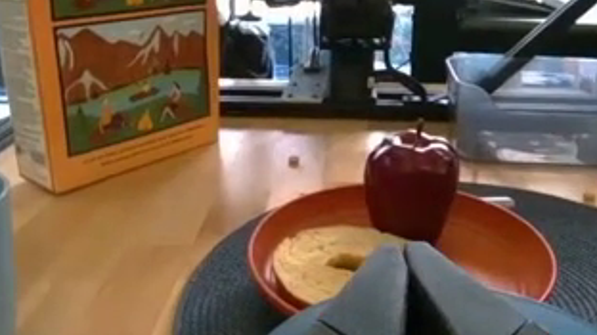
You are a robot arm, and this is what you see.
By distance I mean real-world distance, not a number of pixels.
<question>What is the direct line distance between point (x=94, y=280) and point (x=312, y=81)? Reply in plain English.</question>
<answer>Around 47.4 centimeters.</answer>
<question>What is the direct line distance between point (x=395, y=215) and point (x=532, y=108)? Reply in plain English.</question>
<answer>Around 37.9 centimeters.</answer>
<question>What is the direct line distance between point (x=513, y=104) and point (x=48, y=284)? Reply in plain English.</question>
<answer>Around 53.9 centimeters.</answer>
